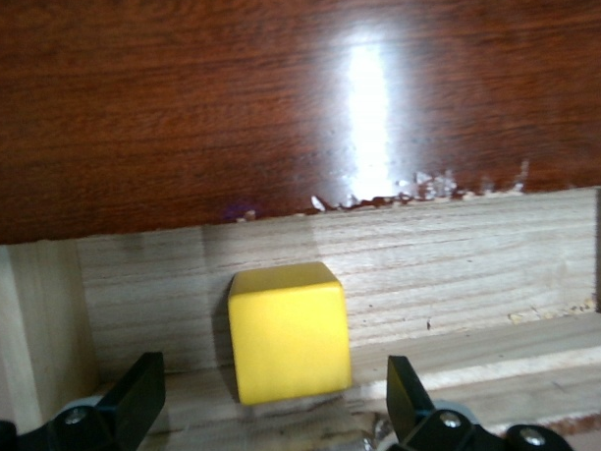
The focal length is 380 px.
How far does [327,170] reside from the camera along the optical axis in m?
0.12

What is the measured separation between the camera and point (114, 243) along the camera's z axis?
0.19 m

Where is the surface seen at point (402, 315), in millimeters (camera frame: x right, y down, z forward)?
(57, 51, 213)

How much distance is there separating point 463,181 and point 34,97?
0.13m

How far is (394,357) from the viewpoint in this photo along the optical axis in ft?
0.47

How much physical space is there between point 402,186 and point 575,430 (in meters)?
0.13

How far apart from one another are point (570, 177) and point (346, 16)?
0.09m

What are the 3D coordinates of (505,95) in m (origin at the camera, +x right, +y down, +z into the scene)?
(0.065, -0.041, 0.119)

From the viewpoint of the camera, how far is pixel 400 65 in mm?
115

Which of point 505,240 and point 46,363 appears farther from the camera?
point 505,240

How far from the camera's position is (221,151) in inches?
4.38

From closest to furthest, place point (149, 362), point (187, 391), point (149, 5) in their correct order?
point (149, 5) < point (149, 362) < point (187, 391)

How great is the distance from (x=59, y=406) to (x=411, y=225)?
0.617 ft

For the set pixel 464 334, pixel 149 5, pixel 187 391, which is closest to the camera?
pixel 149 5

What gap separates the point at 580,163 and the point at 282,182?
0.10 meters

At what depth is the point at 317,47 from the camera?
4.39 inches

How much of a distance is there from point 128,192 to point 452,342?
180 millimetres

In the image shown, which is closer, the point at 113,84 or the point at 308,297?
the point at 113,84

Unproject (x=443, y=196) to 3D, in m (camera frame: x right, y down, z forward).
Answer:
(0.045, -0.009, 0.119)

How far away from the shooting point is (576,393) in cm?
16.8

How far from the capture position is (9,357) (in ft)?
0.48

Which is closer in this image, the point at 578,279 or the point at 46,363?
the point at 46,363

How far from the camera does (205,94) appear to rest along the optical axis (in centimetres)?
11.0
